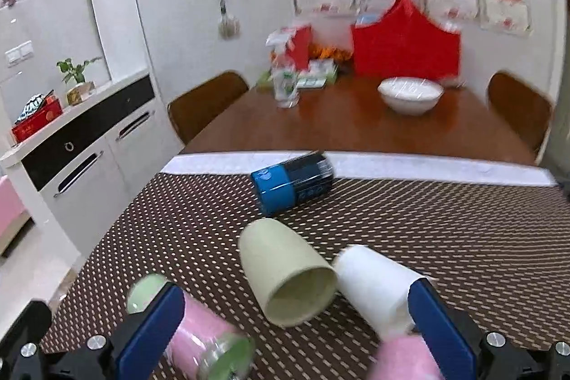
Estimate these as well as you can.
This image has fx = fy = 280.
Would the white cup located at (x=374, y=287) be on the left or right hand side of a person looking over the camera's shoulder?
Right.
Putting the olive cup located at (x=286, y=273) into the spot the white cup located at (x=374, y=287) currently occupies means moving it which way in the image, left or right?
Right.
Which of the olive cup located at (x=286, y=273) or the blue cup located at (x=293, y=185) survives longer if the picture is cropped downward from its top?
The olive cup.
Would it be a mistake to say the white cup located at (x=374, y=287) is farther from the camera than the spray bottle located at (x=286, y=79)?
Yes.
